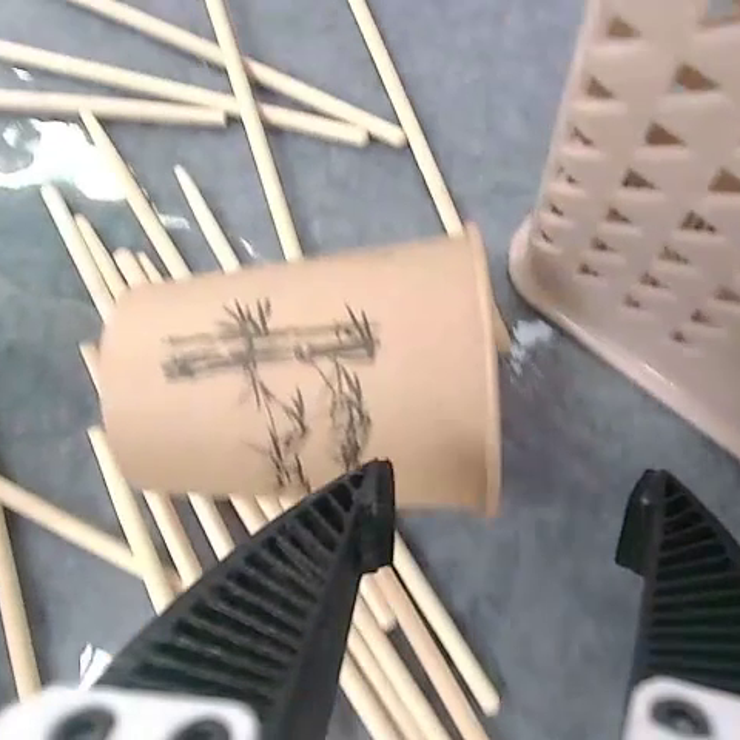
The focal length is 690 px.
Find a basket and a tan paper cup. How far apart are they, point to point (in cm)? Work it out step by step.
Basket: pixel (725, 235), depth: about 14.1 cm
Tan paper cup: pixel (270, 378), depth: about 15.1 cm
Gap across the image: about 9.9 cm
Depth gap = 15.1 - 14.1 = 1.0 cm
Total distance = sqrt(gap across the image^2 + depth gap^2) = sqrt(9.9^2 + 1.0^2) = 10.0 cm
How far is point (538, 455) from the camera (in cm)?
21.6
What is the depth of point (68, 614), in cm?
19.9
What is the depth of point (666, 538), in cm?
10.9
